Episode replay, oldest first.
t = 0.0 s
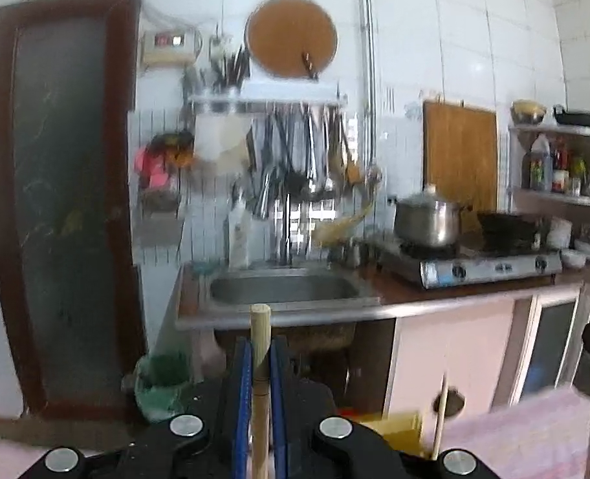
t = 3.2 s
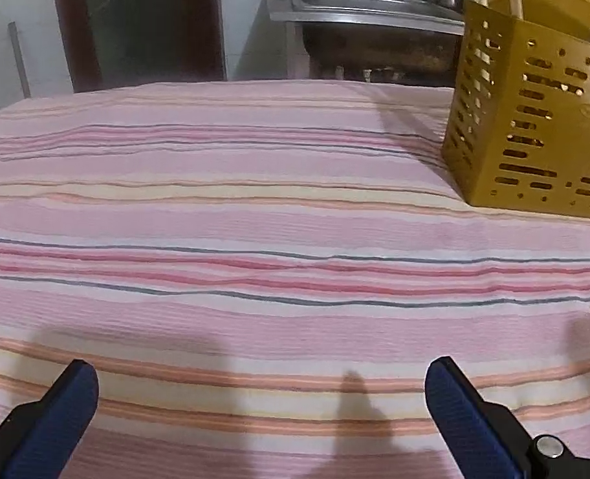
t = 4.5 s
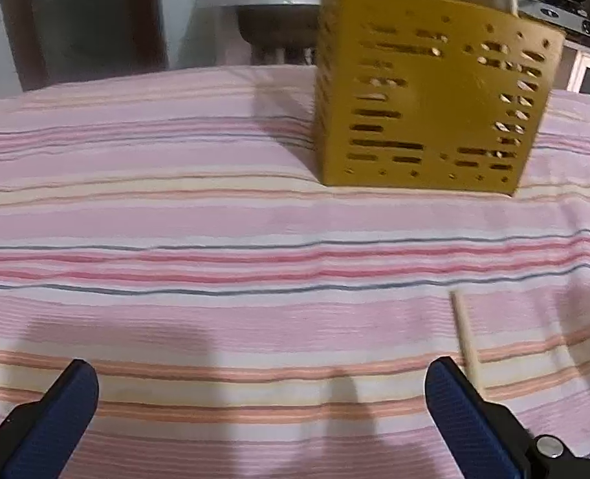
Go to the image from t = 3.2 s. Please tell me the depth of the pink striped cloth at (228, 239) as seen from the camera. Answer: 0.21 m.
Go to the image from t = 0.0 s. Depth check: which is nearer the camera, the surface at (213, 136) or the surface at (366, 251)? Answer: The surface at (213, 136).
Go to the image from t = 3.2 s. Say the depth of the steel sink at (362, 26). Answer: 0.92 m.
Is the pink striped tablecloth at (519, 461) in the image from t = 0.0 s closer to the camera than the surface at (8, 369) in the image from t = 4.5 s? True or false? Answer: False.
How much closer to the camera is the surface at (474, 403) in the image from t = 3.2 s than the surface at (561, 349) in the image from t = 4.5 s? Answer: 0.09 m.
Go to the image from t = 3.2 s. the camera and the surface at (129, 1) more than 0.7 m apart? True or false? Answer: True.
